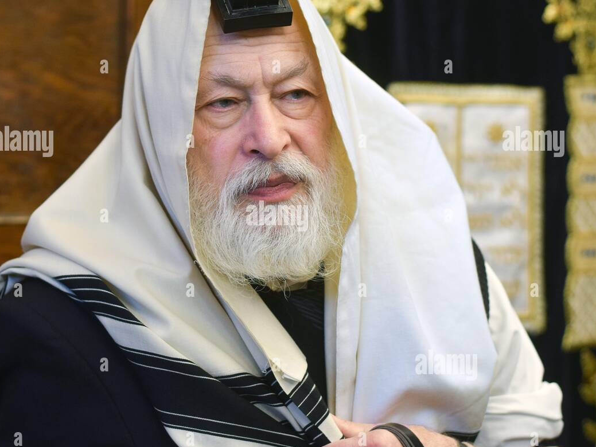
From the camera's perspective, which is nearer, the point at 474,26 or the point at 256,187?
the point at 256,187

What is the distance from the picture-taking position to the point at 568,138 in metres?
3.54

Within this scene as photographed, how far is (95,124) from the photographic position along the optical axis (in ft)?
9.43

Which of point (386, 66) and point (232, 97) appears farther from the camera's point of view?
point (386, 66)

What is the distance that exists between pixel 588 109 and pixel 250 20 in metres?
2.39

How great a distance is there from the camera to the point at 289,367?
5.40ft

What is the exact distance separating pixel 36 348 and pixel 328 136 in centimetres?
91

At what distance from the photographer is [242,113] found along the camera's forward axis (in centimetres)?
178

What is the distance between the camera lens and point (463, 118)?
11.2ft

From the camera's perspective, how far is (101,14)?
9.30 feet

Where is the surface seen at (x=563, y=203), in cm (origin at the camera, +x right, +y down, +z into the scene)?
(133, -10, 353)

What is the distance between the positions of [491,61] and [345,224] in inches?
73.1

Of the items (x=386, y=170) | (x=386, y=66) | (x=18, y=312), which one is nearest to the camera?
(x=18, y=312)

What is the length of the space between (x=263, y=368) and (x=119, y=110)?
163 cm

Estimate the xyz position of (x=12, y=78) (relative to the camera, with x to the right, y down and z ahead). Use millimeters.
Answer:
(-1124, -573, 2724)

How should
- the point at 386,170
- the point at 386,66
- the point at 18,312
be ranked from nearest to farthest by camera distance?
the point at 18,312, the point at 386,170, the point at 386,66

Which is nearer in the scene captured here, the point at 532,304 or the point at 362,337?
the point at 362,337

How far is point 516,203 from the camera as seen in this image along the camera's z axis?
3505mm

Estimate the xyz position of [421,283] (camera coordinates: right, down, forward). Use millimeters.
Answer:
(333, 162, 1884)

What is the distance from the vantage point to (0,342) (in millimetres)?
1613

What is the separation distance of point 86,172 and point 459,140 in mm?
2095

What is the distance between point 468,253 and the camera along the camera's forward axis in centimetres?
195

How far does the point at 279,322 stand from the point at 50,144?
4.98 feet
